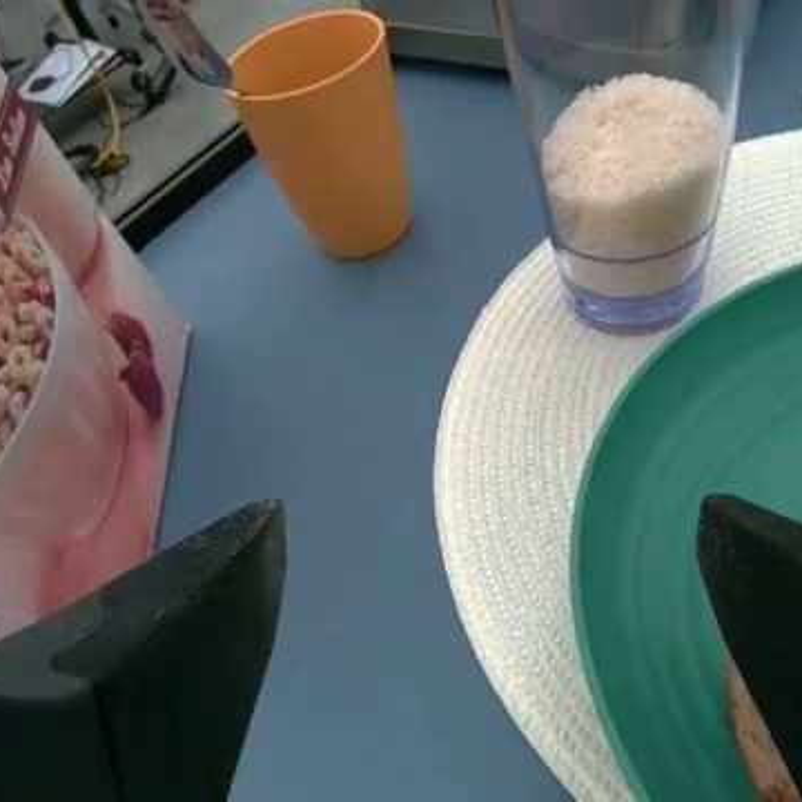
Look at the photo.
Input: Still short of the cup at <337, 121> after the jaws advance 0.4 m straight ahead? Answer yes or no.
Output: no
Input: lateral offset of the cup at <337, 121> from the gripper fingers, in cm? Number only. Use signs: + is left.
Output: 4.9
